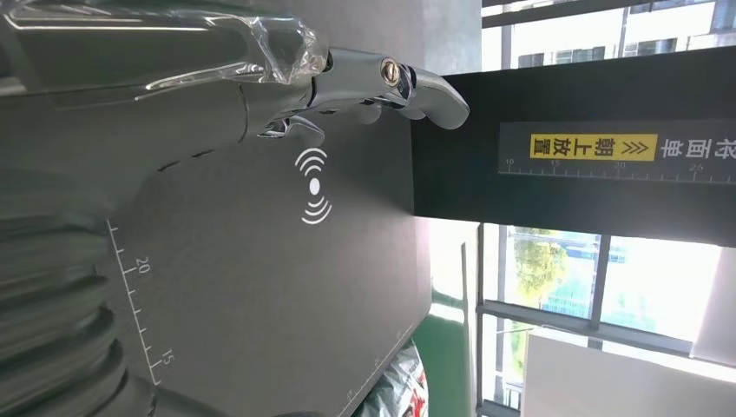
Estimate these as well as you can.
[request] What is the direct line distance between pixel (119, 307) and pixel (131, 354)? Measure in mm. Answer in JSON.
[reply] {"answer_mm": 24}
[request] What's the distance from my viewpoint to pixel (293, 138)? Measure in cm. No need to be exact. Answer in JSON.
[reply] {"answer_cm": 25}
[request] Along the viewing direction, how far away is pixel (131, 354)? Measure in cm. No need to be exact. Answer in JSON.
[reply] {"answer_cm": 17}
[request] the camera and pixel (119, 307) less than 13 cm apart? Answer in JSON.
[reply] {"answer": false}
